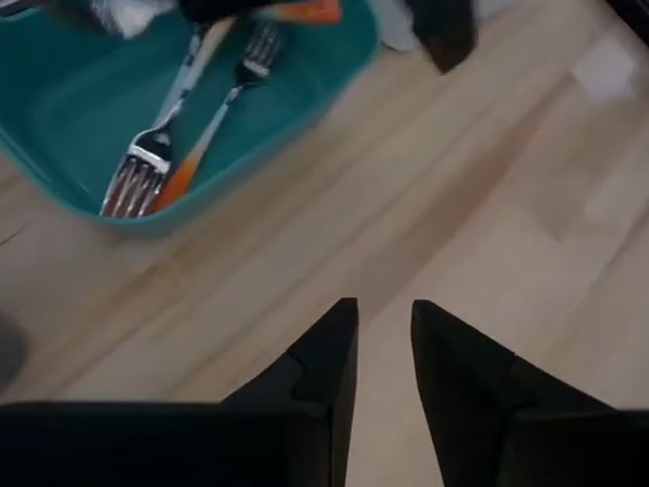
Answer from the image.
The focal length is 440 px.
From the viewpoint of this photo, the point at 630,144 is 0.397 m away.
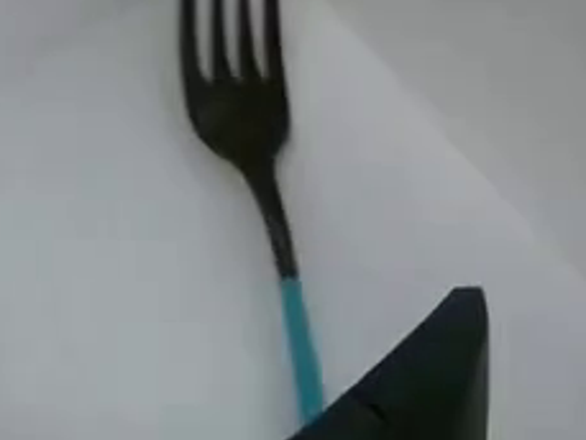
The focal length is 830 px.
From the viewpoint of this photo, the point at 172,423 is 0.195 m away.
